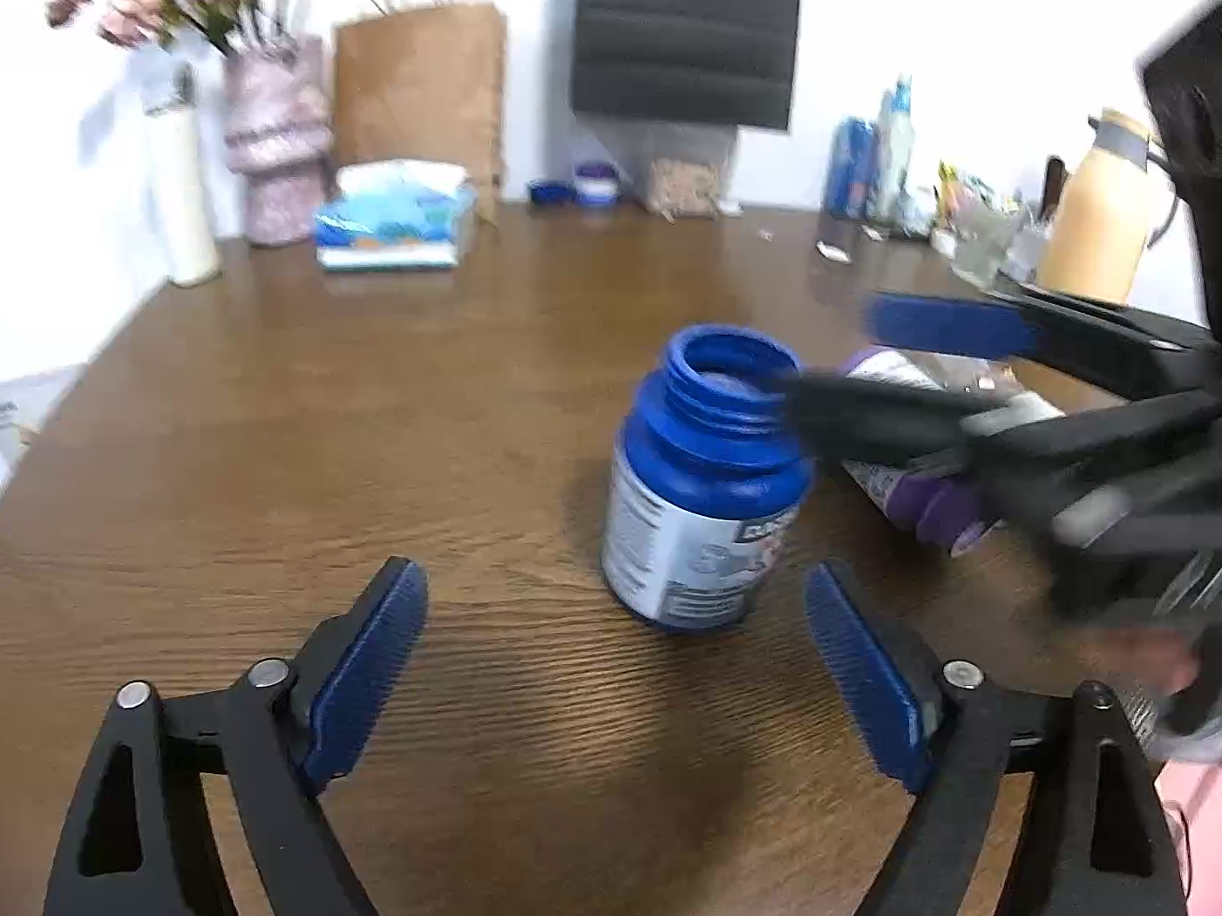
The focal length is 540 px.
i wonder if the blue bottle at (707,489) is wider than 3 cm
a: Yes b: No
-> a: Yes
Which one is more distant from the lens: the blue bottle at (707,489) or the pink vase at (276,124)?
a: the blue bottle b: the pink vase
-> b: the pink vase
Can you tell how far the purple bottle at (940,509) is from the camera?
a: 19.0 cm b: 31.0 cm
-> a: 19.0 cm
